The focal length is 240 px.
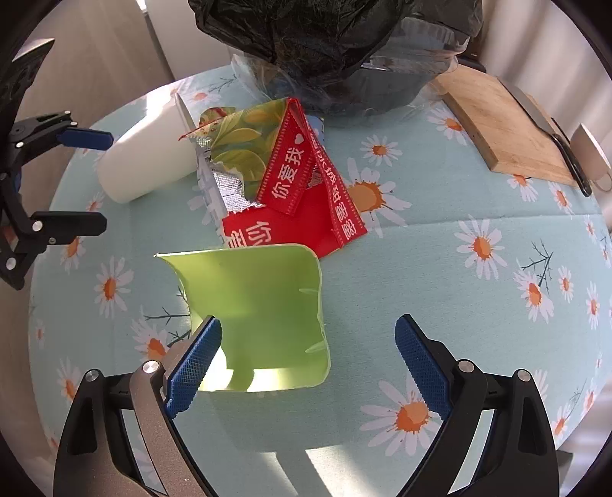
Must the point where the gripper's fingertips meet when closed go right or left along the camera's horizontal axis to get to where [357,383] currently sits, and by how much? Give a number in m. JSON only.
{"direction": "right", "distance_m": 0.029}

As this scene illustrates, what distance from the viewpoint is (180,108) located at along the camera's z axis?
128 mm

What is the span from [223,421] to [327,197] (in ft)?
0.501

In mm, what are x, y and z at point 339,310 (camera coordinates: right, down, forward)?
(21, 34, 137)

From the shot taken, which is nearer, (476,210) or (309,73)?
(309,73)

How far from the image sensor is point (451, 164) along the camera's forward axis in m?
0.173

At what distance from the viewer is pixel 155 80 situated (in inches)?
27.84

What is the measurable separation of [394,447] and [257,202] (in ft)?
0.598

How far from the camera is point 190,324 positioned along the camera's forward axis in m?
0.137

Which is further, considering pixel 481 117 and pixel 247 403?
pixel 481 117

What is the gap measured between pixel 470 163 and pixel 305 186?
0.172 meters

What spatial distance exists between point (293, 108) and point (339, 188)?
0.055 metres

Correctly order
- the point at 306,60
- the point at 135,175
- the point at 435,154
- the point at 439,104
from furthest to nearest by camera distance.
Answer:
the point at 439,104 > the point at 435,154 > the point at 135,175 > the point at 306,60

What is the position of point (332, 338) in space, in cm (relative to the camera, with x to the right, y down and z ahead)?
(1.6, 4.9, 13.2)

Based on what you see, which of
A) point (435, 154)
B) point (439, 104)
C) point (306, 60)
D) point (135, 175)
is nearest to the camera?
point (306, 60)

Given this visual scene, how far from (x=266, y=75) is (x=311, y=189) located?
0.341ft

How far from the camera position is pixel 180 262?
113mm

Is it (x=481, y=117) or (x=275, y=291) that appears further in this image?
(x=481, y=117)

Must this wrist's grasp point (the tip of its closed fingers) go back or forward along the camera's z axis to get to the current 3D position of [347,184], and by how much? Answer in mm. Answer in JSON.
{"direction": "forward", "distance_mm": 38}

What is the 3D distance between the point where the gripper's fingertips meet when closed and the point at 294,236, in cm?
4.9

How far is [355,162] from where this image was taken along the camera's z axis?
175 millimetres

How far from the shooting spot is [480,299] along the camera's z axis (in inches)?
5.21

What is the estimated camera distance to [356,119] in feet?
0.572

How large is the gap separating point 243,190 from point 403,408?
17.2 centimetres

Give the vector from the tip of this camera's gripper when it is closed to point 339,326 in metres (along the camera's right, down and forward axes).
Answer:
(0.019, 0.006, 0.005)

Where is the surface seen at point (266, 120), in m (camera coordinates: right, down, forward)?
(-0.023, -0.079, 0.122)

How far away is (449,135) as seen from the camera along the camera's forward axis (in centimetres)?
18.8
